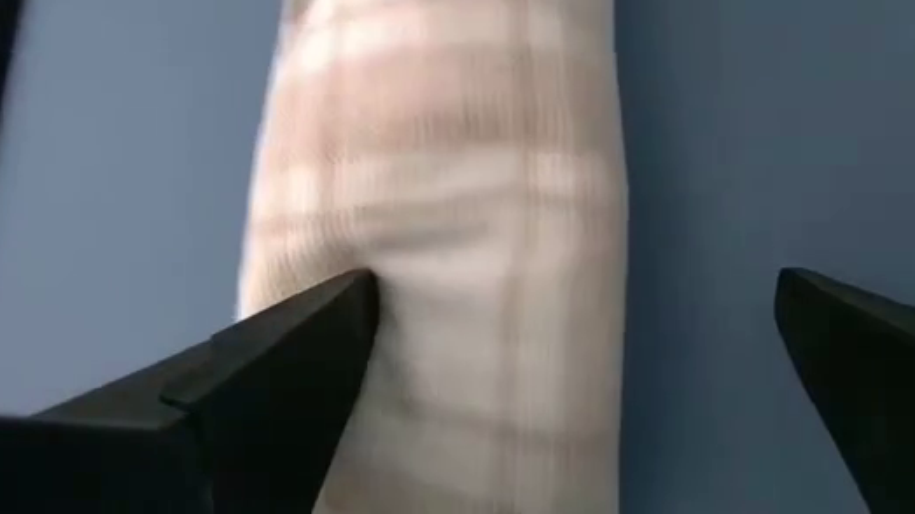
Am I, at my fingertips, closer than 1 cm to the towel at x=443, y=217? (yes/no)
no
